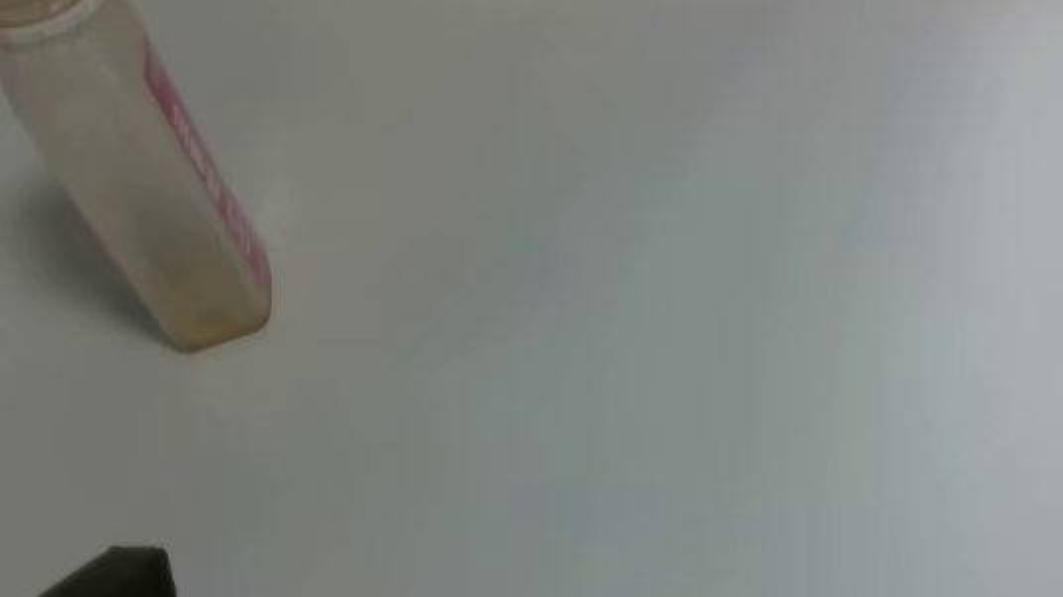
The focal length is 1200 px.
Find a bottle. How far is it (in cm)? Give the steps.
Position in the image: (90, 90)
Edge pixels: (55, 172), (182, 102)
Apparent size = sqrt((182 - 55)**2 + (172 - 102)**2) = 145 px
Actual size ~ 4.2 cm
Distance = focal length * actual size / apparent size = 1200 * 4.2 / 145 = 34.8 cm
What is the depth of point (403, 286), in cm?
45.0
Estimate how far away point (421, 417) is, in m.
0.413
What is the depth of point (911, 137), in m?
0.482
